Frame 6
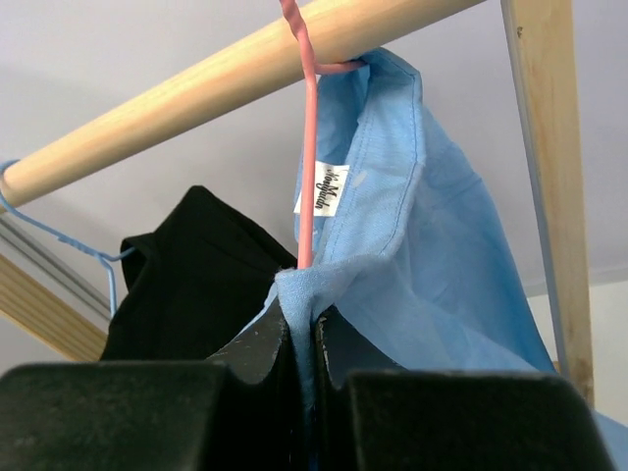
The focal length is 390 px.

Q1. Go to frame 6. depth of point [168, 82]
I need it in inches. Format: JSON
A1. {"answer_in": 7.9}

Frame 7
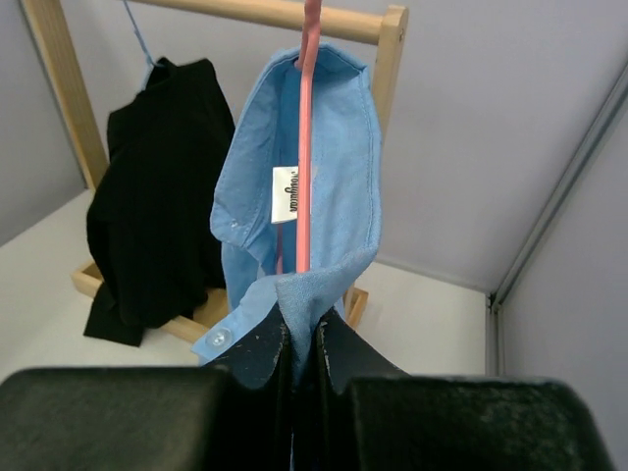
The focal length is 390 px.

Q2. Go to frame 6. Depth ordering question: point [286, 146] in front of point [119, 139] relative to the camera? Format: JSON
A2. {"answer": false}

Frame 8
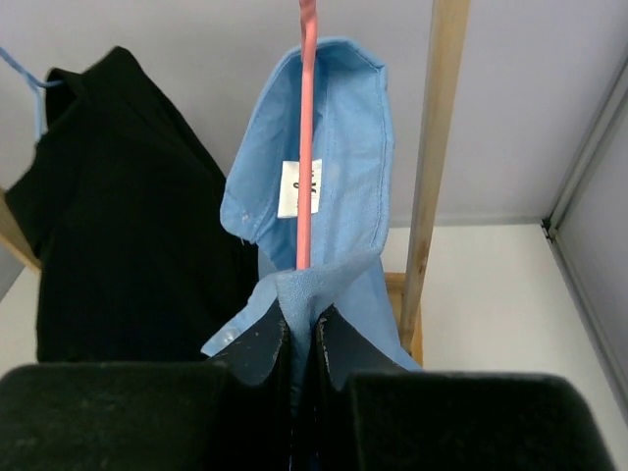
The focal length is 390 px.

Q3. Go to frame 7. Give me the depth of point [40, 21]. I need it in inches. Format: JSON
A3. {"answer_in": 21.5}

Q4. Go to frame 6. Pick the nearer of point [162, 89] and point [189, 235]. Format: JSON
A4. {"answer": "point [162, 89]"}

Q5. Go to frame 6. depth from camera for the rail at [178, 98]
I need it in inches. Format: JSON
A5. {"answer_in": 7.8}

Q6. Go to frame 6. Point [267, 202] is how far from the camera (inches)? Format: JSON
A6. {"answer_in": 25.0}

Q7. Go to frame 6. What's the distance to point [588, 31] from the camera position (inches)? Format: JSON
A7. {"answer_in": 16.3}

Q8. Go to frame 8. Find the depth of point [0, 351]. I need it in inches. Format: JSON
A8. {"answer_in": 27.7}

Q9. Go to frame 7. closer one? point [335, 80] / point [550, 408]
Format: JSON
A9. {"answer": "point [550, 408]"}

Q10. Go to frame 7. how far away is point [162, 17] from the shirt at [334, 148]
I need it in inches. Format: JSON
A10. {"answer_in": 32.2}

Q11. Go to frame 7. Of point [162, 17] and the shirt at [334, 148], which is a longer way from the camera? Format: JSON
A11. {"answer": "point [162, 17]"}

